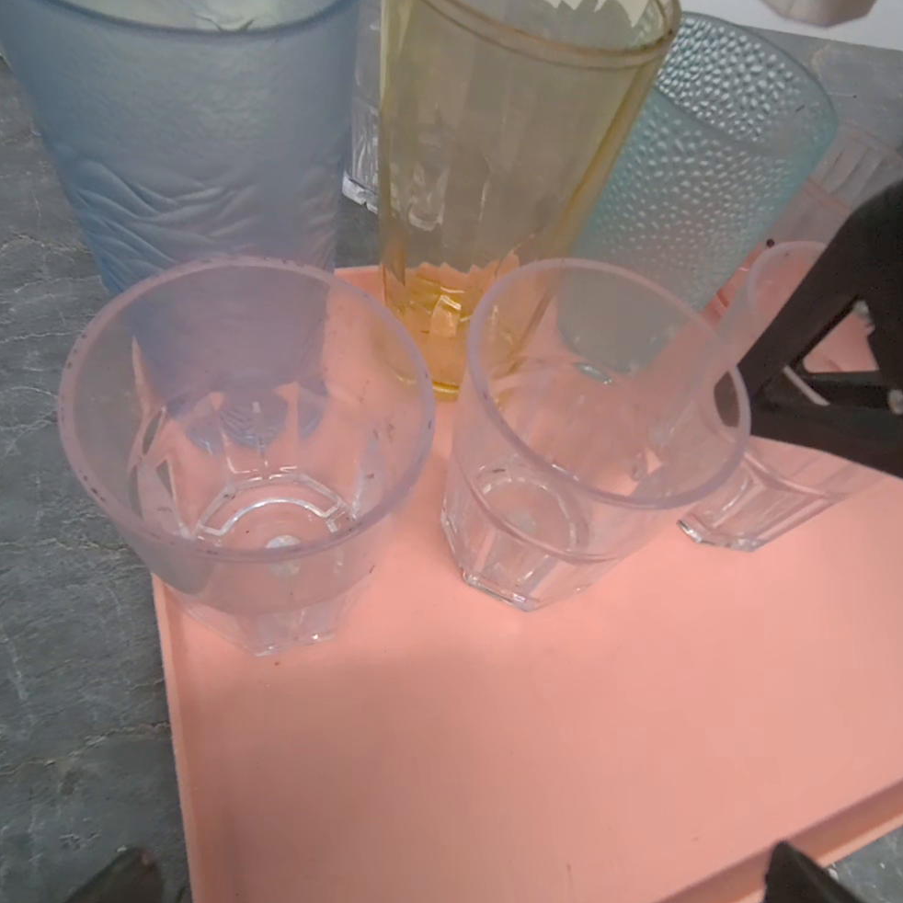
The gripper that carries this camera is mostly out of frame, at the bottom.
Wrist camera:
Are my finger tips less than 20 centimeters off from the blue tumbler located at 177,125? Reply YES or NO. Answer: YES
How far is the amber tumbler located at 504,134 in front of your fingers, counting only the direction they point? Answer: 13.0 centimeters or so.
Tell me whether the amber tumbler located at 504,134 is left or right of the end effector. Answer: The answer is right.
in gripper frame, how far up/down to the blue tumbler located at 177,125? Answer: You'd move 9.9 centimeters up.
